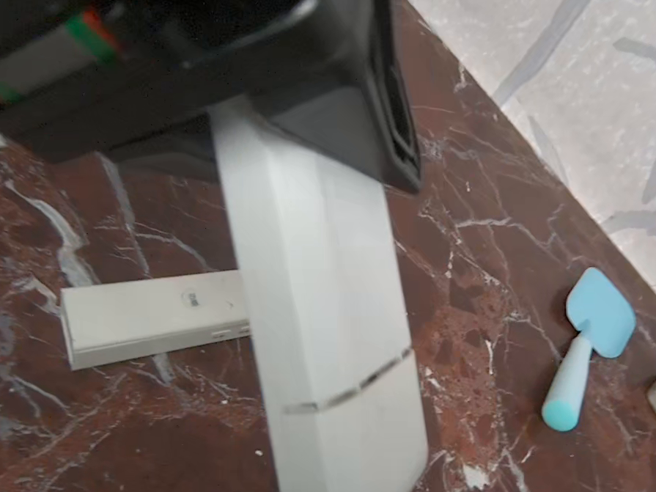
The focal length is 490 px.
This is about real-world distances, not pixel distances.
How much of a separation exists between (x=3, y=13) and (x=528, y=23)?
1.963 feet

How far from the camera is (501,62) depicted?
23.62 inches

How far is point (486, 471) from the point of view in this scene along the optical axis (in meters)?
0.305

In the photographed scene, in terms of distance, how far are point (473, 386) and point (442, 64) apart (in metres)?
0.367

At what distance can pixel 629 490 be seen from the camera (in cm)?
34.6

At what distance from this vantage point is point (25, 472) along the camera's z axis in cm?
22.2

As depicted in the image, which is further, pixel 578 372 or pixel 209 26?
pixel 578 372

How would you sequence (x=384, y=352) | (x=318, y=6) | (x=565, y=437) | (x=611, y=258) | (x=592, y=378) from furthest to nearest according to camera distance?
(x=611, y=258), (x=592, y=378), (x=565, y=437), (x=384, y=352), (x=318, y=6)

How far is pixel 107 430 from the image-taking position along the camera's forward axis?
0.241m

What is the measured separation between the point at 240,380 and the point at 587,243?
1.351ft

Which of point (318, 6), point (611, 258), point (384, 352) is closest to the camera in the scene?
point (318, 6)

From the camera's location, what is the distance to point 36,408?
9.31 inches

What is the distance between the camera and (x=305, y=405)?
10.0cm

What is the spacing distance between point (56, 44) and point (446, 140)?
0.443m

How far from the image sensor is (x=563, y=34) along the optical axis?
54.4cm

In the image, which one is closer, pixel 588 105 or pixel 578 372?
pixel 578 372

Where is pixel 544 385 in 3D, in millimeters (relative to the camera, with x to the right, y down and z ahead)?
(175, 106, 368)

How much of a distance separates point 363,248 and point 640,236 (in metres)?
0.574

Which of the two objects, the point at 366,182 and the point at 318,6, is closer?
the point at 318,6

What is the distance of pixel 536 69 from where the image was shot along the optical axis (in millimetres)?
576

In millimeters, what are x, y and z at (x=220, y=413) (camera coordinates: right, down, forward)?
(-53, 82, 264)

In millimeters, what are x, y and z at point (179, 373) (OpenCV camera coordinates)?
(-73, 63, 268)

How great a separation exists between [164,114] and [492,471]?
0.986ft
